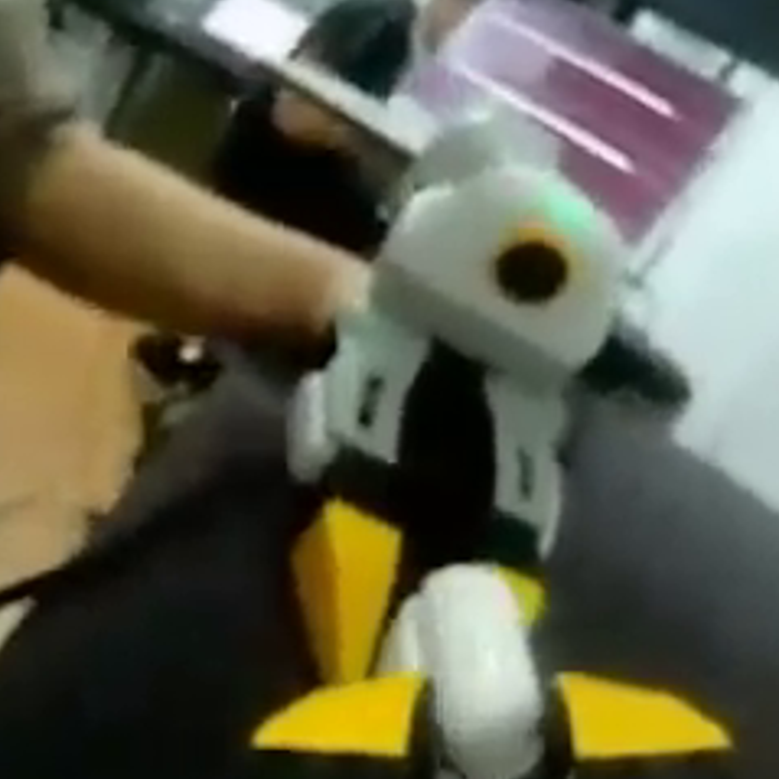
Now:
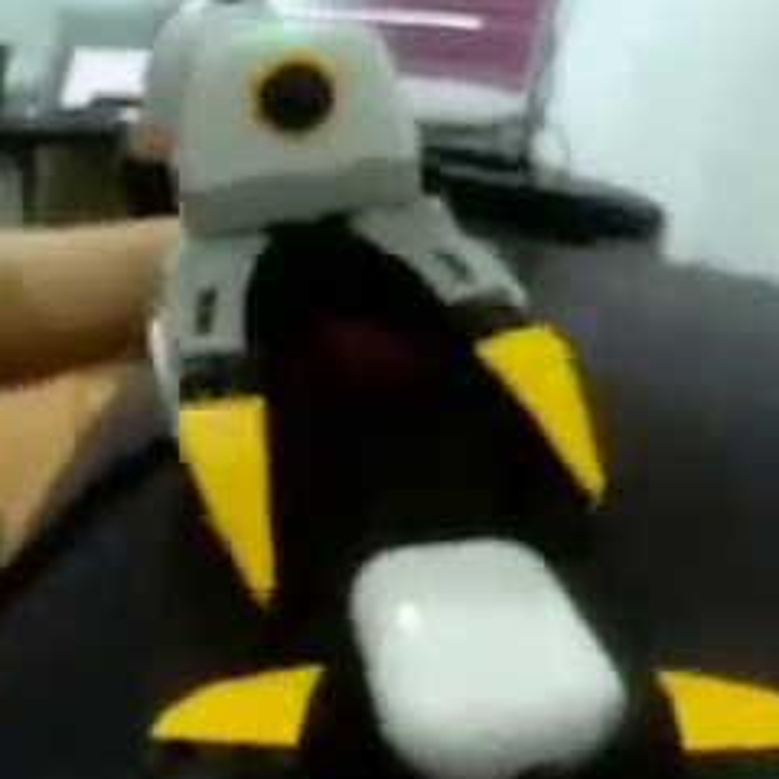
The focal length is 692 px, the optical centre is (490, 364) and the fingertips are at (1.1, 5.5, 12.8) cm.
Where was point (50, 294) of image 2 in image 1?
[179, 251]
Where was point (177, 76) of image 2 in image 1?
[434, 177]
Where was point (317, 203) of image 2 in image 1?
[482, 347]
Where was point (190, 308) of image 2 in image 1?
[358, 385]
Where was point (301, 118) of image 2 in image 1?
[527, 289]
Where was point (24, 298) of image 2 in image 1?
[149, 235]
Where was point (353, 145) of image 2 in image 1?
[551, 337]
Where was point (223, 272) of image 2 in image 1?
[392, 362]
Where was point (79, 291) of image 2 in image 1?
[213, 269]
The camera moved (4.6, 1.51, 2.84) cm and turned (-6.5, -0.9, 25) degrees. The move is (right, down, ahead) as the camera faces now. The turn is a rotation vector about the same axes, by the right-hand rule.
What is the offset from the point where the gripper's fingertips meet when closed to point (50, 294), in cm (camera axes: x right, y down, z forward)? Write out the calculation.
Same point in image 1: (179, 251)
Lens distortion: too large to triangulate
Estimated depth ≈ 26.0 cm
Right of the camera ≈ -19.4 cm
Down from the camera ≈ -3.1 cm
From the fingertips = (right, down, depth) - fingertips = (-19.4, -3.1, 26.0) - (1.1, 5.5, 12.8) = (-20.5, -8.6, 13.2) cm
Would the fingertips close on that exact spot? no
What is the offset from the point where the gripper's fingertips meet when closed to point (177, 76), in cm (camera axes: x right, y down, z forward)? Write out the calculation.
Same point in image 1: (434, 177)
Lens distortion: too large to triangulate
Estimated depth ≈ 18.9 cm
Right of the camera ≈ -9.9 cm
Down from the camera ≈ -9.1 cm
From the fingertips = (right, down, depth) - fingertips = (-9.9, -9.1, 18.9) - (1.1, 5.5, 12.8) = (-11.0, -14.6, 6.1) cm
Would the fingertips close on that exact spot? no
